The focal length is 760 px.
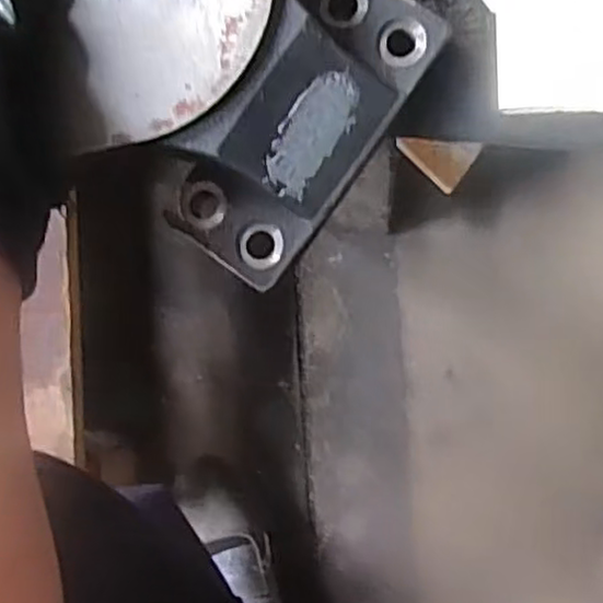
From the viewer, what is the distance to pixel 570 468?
0.65m

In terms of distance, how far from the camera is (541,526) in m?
0.65

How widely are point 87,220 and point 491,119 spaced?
0.41 metres

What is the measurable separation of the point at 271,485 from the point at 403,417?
13.4 cm

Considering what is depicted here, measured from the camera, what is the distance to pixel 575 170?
25.24 inches

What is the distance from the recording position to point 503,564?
66.1 centimetres

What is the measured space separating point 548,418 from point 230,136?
1.454 ft

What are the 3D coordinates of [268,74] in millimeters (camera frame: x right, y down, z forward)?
(-14, -96, 329)

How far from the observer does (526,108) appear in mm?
349

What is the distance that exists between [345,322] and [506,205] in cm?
17.4

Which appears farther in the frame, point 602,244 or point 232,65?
point 602,244

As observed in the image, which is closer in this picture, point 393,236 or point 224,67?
point 224,67

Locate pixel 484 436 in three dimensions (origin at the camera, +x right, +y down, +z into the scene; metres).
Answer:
(0.162, 0.119, 0.668)

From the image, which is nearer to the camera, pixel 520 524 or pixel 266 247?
pixel 266 247

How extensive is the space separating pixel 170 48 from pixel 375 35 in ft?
0.30

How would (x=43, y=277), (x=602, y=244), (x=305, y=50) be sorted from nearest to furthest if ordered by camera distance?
(x=305, y=50) → (x=43, y=277) → (x=602, y=244)

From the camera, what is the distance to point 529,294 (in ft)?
2.19

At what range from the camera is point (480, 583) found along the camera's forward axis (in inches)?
26.17

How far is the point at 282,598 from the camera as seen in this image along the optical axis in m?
0.68

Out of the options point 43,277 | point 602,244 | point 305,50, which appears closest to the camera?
point 305,50

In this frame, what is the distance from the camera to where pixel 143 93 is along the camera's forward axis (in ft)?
1.09

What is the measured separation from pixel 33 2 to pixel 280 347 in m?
0.41

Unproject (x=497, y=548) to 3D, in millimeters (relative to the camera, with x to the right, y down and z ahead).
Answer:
(172, 218, 661)
